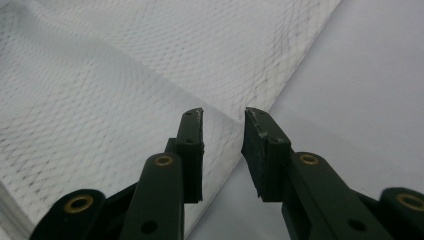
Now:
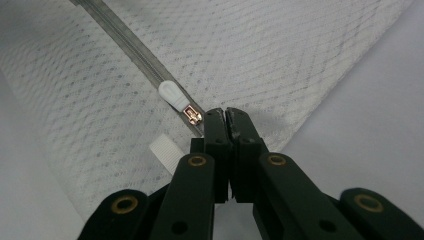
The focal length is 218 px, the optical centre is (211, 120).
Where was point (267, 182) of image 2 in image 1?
on the gripper
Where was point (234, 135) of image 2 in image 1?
on the gripper
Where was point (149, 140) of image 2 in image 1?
out of view
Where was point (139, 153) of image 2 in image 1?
out of view
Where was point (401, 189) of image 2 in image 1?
out of view
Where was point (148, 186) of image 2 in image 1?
out of view
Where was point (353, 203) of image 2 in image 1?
on the gripper
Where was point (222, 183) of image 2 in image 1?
on the gripper
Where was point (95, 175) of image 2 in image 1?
out of view
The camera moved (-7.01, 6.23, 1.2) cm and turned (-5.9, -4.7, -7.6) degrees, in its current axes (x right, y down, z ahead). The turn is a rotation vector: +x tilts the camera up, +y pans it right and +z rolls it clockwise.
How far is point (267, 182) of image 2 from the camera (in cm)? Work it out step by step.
Match in image 1: it moves with the camera, so can't triangulate
Estimated depth ≈ 6.3 cm
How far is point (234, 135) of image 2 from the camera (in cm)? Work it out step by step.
Match in image 1: it moves with the camera, so can't triangulate
Estimated depth ≈ 8.2 cm
